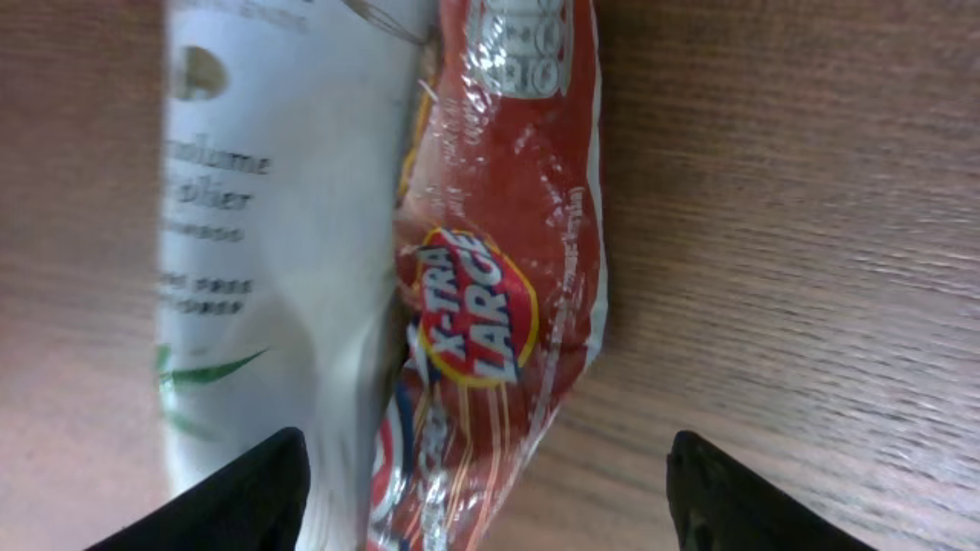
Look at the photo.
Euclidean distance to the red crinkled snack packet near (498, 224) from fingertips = 4.5 cm
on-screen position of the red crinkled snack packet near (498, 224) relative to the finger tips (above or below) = above
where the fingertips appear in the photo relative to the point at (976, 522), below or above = above
